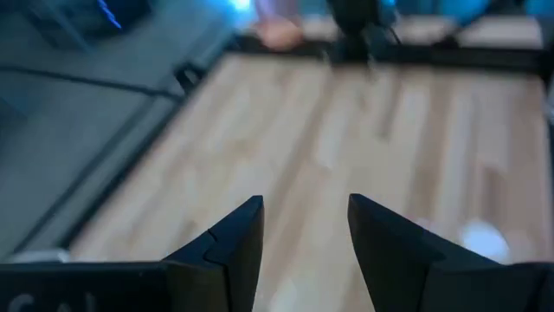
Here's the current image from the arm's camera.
(1) Find the depth of the point at (126, 12). Give it in centimetres. No need to be exact. Say it as you would aloud.
Solution: three hundred eight centimetres
(2) How far does the point at (109, 98) lie from the point of view of this shot (centimetres)? No need to be exact. Say it as you would aloud.
Solution: two hundred forty-one centimetres
(3) Pick the nearer of the point at (340, 298) and the point at (346, 26).
Solution: the point at (340, 298)
